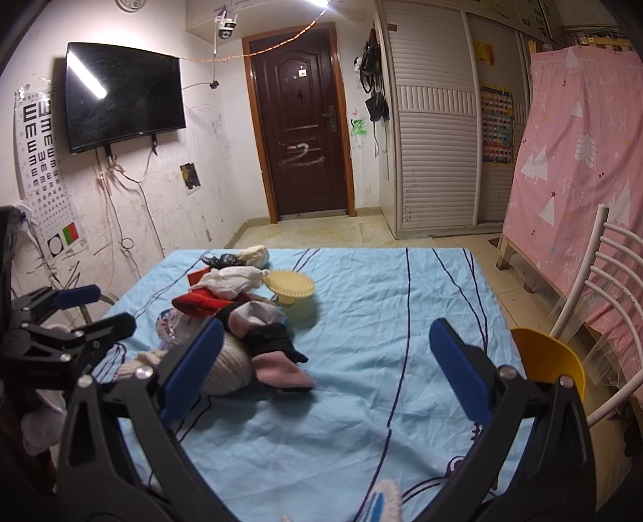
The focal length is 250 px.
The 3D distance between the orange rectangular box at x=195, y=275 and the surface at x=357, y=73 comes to 2.37 m.
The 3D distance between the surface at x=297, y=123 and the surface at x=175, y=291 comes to 2.27 m.
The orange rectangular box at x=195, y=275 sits 0.28 m from the camera.
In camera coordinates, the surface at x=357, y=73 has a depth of 1.85 m.
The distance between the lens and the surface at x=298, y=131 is 2.22 m.
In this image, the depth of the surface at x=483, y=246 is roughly 1.74 m.
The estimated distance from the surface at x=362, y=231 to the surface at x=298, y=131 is 1.16 m.
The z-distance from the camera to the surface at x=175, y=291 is 0.34 m.
